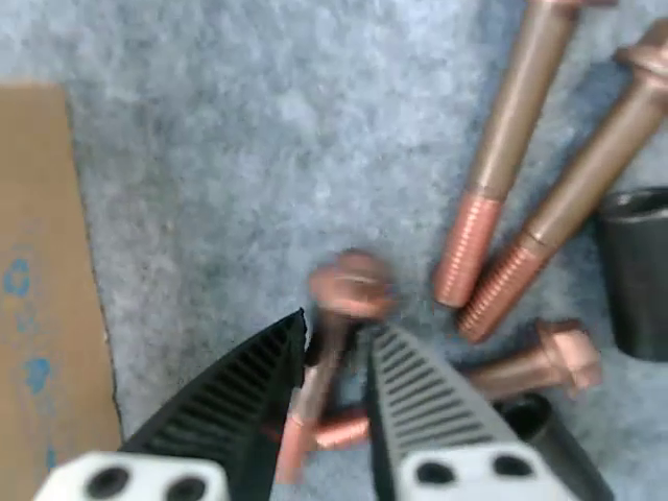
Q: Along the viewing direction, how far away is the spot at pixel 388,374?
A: 9.9 centimetres
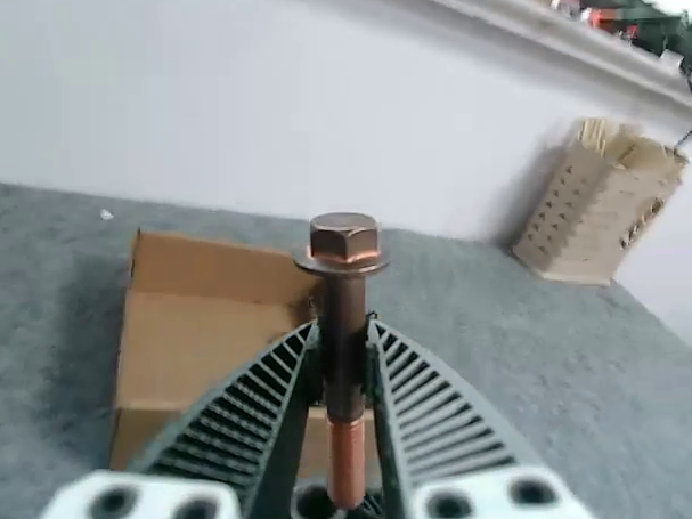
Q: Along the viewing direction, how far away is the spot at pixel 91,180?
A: 44.8 centimetres
